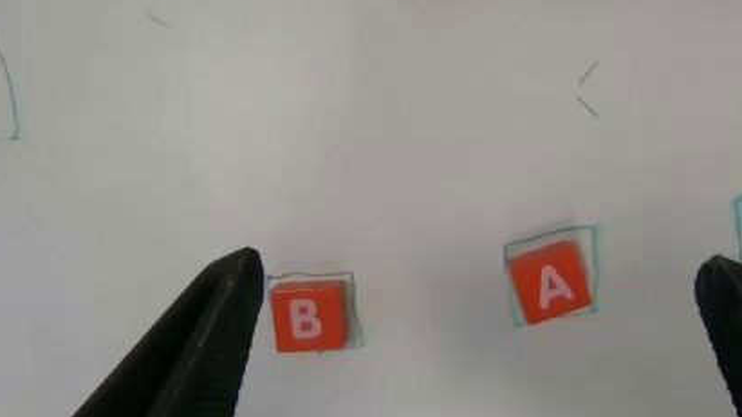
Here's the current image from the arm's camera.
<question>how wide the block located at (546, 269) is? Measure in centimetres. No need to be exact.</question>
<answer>3 cm</answer>
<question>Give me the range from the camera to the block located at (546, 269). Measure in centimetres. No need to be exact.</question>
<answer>25 cm</answer>
